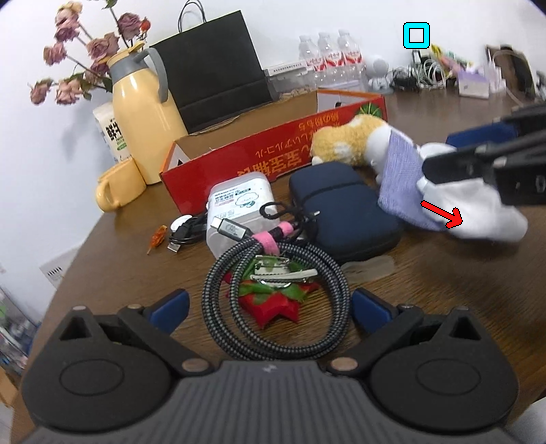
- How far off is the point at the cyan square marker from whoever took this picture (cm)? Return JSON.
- {"result_cm": 60.9}
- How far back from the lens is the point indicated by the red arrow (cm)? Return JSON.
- {"result_cm": 15.9}
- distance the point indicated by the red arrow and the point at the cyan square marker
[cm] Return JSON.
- {"result_cm": 91.0}
